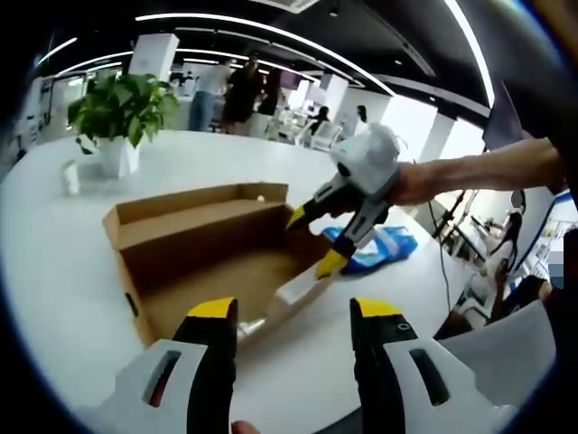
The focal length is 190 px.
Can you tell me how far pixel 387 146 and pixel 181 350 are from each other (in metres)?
0.227

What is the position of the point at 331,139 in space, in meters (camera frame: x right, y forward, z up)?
(0.608, 3.002, 1.285)

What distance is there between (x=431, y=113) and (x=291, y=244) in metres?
5.706

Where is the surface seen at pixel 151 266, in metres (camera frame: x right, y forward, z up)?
(-0.192, 0.195, -0.066)

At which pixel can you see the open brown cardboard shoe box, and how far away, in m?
[212,256], 0.282 m

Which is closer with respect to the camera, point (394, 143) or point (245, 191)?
point (394, 143)

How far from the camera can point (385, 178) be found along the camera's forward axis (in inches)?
7.79

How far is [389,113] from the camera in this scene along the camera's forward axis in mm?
4650

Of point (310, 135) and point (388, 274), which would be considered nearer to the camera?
point (388, 274)

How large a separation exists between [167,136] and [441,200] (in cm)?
271.3

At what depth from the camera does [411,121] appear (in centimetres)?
419.0

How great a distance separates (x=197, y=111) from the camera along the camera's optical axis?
2134mm

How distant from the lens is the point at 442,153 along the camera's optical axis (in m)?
3.585

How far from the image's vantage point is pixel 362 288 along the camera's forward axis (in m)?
0.352

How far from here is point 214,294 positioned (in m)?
0.247

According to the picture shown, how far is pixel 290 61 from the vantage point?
4.877m

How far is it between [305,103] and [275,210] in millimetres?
4356

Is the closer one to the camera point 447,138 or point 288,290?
point 288,290
